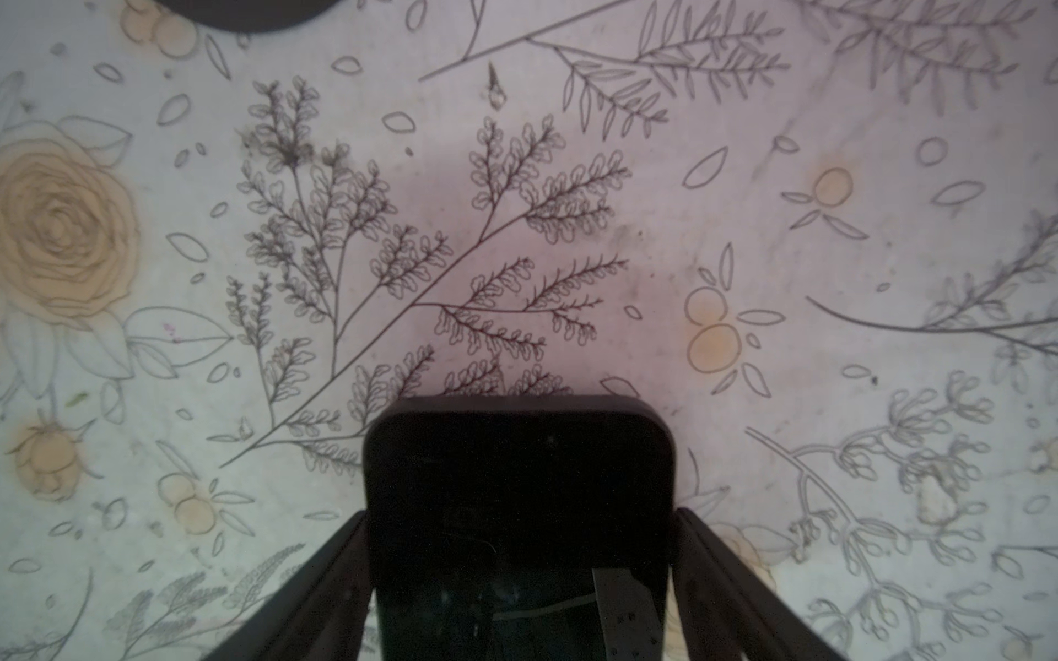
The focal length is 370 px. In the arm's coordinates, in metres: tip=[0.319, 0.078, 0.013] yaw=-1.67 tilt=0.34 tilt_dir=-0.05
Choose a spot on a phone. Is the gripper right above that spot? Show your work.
Phone: pixel (519, 492)
Spot straight below the gripper: (518, 533)
Offset right in the picture: about 0.000 m
Offset up in the picture: about 0.016 m
Picture right, in the arm's axes = (cos(yaw), sin(yaw)) = (cos(-1.67), sin(-1.67)) = (-0.099, -0.995)
Picture up, in the arm's axes = (-sin(yaw), cos(yaw)) = (0.995, -0.099)
Move = offset right * picture right + offset up * picture up = 0.000 * (-0.099, -0.995) + 0.016 * (0.995, -0.099) = (0.016, -0.002) m
New position = tip + move = (0.319, 0.078) + (0.016, -0.002) = (0.335, 0.076) m
Length of the move = sqrt(0.016^2 + (-0.002)^2) = 0.016 m
Lined up (within 0.02 m)? 0.016 < 0.02, so yes
